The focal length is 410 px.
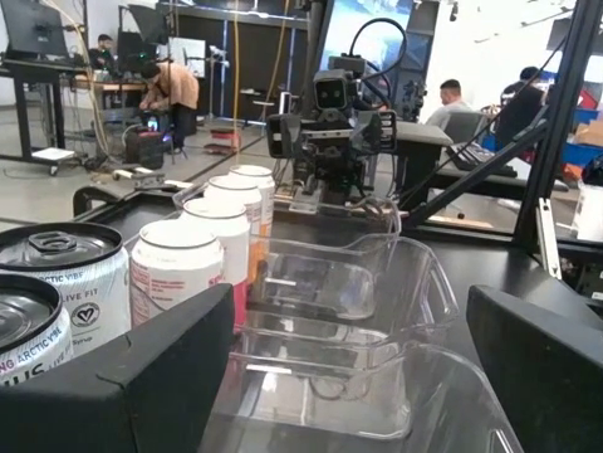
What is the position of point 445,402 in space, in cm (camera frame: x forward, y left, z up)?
(23.9, -8.7, -10.6)

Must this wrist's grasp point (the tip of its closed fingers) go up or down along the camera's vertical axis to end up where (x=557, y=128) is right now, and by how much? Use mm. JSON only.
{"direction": "up", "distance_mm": 196}

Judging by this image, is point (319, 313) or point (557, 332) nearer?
point (557, 332)

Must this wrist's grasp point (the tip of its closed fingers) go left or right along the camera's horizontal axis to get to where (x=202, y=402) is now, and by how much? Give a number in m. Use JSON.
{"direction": "left", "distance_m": 0.036}

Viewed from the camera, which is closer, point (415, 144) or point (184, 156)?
point (415, 144)

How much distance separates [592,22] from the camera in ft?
2.151

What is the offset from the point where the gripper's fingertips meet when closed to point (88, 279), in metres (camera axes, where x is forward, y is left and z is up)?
(0.077, 0.110, -0.004)

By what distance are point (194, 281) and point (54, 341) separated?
5.25 inches

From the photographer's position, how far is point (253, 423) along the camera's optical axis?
1.001 ft

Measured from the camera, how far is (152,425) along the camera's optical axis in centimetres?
6.4

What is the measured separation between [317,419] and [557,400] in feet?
0.888

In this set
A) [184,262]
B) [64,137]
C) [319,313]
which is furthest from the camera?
[64,137]

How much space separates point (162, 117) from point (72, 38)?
1150 millimetres

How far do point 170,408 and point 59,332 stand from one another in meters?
0.109

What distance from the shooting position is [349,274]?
48.5 cm

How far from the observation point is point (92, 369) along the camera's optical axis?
0.203ft

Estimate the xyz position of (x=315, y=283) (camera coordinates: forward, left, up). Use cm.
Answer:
(49.9, -1.8, -7.0)

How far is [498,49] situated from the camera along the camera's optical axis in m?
3.400

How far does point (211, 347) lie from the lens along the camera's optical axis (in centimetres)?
8.7

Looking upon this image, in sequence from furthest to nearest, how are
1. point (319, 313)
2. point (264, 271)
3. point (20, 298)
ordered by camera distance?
point (264, 271), point (319, 313), point (20, 298)

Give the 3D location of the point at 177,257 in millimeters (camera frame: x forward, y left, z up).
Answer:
(284, 84, -21)

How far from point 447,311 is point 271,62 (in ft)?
14.250

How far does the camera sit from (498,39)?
337.7 centimetres

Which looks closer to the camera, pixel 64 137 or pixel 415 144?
pixel 415 144

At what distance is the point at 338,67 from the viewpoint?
2.043 ft

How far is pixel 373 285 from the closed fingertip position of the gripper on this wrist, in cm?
38.0

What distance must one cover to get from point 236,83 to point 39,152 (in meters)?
2.067
